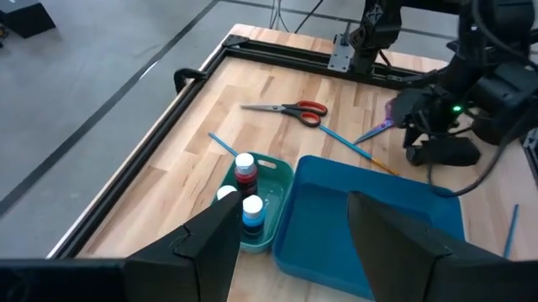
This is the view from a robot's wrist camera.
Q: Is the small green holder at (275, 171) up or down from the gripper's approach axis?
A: down
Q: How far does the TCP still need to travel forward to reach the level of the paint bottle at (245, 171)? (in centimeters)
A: 27.5 centimeters
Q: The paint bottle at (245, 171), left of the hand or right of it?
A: left
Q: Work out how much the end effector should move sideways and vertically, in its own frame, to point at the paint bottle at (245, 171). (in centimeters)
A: 4.9 centimeters left; 10.8 centimeters down
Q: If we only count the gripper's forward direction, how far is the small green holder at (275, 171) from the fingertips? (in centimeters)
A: 34.3 centimeters
